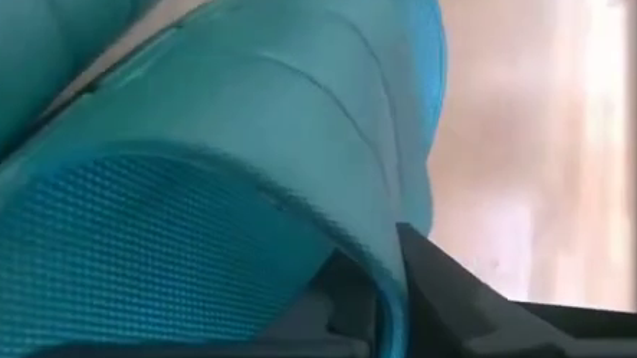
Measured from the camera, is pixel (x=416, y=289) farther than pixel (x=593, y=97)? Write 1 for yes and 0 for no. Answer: 0
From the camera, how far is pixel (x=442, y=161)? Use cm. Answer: 27.5 centimeters
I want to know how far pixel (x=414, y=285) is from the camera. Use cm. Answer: 7.7 centimeters
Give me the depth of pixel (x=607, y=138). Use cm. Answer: 49.3 centimeters
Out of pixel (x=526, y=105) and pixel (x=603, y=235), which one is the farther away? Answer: Pixel (x=603, y=235)
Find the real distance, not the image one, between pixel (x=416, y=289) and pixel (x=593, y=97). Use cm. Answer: 49.5 centimeters
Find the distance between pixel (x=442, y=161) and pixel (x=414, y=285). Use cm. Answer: 20.9 centimeters
